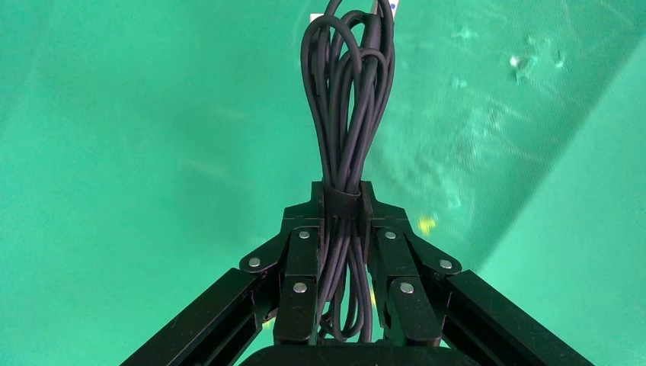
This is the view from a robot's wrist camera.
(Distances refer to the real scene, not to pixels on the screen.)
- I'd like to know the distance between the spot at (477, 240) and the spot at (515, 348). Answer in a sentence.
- Measured in 3D, the distance from the spot at (477, 240) to the spot at (515, 348) is 0.143 metres.
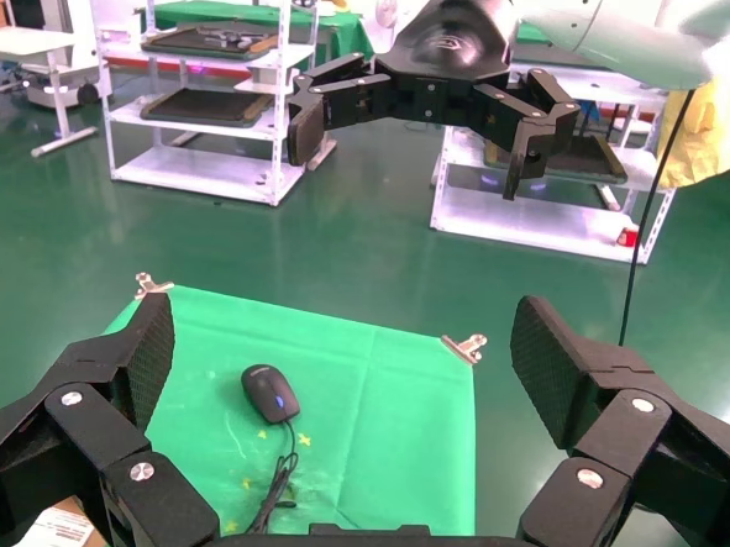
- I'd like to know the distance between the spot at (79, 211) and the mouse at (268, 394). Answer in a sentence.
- Measured in 3D, the distance from the spot at (79, 211) to the mouse at (268, 394) is 2.274 metres.
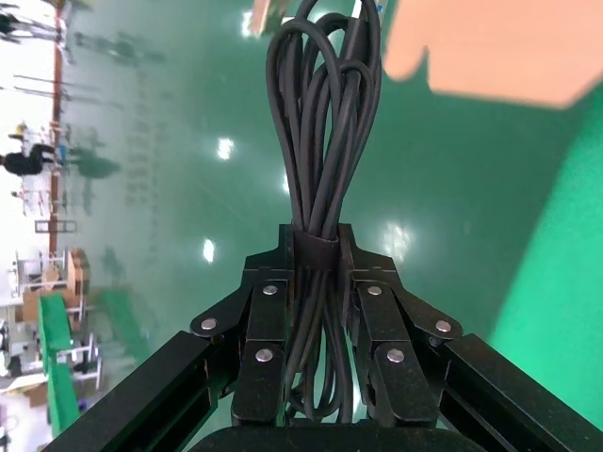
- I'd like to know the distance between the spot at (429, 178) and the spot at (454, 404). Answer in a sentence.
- Measured in 3D, the distance from the spot at (429, 178) to the spot at (454, 404) is 0.425 metres.
